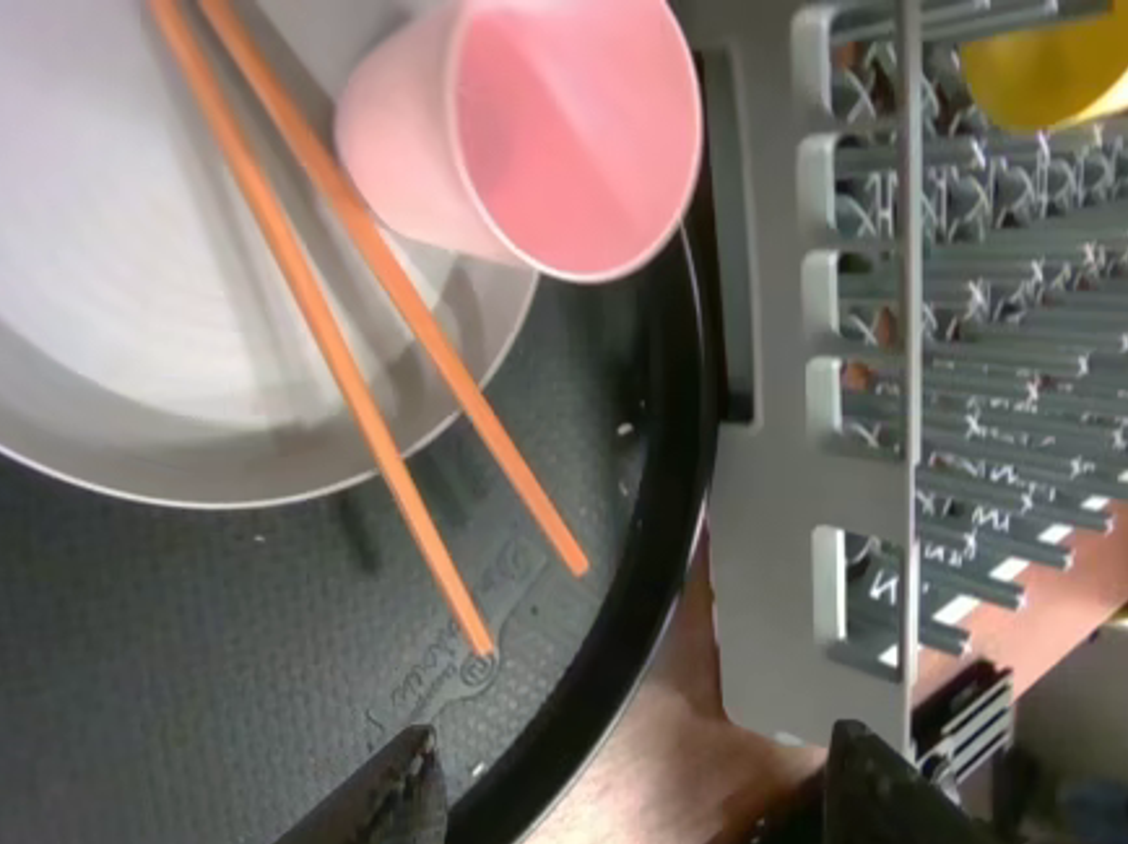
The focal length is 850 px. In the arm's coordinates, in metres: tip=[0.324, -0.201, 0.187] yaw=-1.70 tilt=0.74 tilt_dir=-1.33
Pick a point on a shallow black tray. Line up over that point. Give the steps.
Shallow black tray: at (115, 673)
Spot straight below the gripper: (213, 484)
Offset right in the image ≈ -0.026 m
Offset up in the image ≈ -0.055 m
Image right, in the arm's axes = (cos(yaw), sin(yaw)) = (cos(-1.70), sin(-1.70)) = (-0.129, -0.992)
Image up, in the arm's axes = (-sin(yaw), cos(yaw)) = (0.992, -0.129)
Move = offset right × image right + offset up × image up = -0.026 × (-0.129, -0.992) + (-0.055) × (0.992, -0.129) = (-0.051, 0.033) m
New position = tip + move = (0.324, -0.201) + (-0.051, 0.033) = (0.273, -0.168) m
Length of the move = √((-0.051)² + 0.033²) = 0.061 m
Lined up before the move (within 0.02 m)? 0.061 ≥ 0.02, so no
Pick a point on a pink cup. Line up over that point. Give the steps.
Pink cup: at (549, 79)
Spot straight below the gripper: (213, 484)
Offset right in the image ≈ 0.077 m
Offset up in the image ≈ 0.106 m
Image right, in the arm's axes = (cos(yaw), sin(yaw)) = (cos(-1.70), sin(-1.70)) = (-0.129, -0.992)
Image up, in the arm's axes = (-sin(yaw), cos(yaw)) = (0.992, -0.129)
Move = offset right × image right + offset up × image up = 0.077 × (-0.129, -0.992) + 0.106 × (0.992, -0.129) = (0.095, -0.090) m
New position = tip + move = (0.324, -0.201) + (0.095, -0.090) = (0.419, -0.291) m
Length of the move = √(0.095² + (-0.090)²) = 0.131 m
Lined up before the move (within 0.02 m)? 0.131 ≥ 0.02, so no
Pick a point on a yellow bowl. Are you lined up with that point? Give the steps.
Yellow bowl: at (1059, 76)
Spot straight below the gripper: (213, 484)
Offset right in the image ≈ 0.338 m
Offset up in the image ≈ 0.147 m
Image right, in the arm's axes = (cos(yaw), sin(yaw)) = (cos(-1.70), sin(-1.70)) = (-0.129, -0.992)
Image up, in the arm's axes = (-sin(yaw), cos(yaw)) = (0.992, -0.129)
Move = offset right × image right + offset up × image up = 0.338 × (-0.129, -0.992) + 0.147 × (0.992, -0.129) = (0.102, -0.354) m
New position = tip + move = (0.324, -0.201) + (0.102, -0.354) = (0.426, -0.555) m
Length of the move = √(0.102² + (-0.354)²) = 0.368 m
Lined up (within 0.02 m)? 0.368 ≥ 0.02, so no
